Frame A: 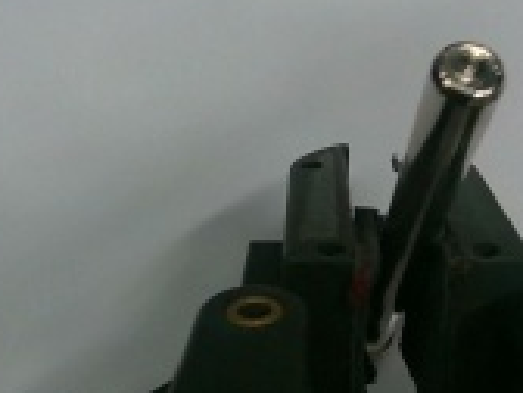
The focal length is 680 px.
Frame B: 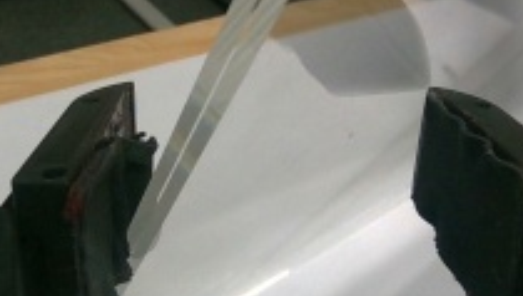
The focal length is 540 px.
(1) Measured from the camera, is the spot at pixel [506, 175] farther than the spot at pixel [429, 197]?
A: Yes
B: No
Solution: B
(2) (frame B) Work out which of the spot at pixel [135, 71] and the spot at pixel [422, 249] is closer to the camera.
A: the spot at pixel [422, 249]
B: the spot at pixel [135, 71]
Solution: A
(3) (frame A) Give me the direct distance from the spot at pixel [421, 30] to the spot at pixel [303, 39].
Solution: 2.6 centimetres
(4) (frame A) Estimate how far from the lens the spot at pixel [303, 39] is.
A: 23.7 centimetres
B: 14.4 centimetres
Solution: B
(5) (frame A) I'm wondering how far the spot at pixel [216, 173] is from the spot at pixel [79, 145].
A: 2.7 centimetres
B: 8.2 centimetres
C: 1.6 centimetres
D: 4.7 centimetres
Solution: A
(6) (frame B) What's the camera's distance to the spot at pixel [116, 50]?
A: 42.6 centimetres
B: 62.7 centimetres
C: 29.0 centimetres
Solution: A
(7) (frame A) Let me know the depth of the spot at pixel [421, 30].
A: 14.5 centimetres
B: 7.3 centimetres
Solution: A
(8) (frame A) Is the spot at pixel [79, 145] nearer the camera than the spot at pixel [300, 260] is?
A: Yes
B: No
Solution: B
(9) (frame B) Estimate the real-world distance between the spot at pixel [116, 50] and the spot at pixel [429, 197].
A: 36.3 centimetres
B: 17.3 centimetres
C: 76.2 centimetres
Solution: A
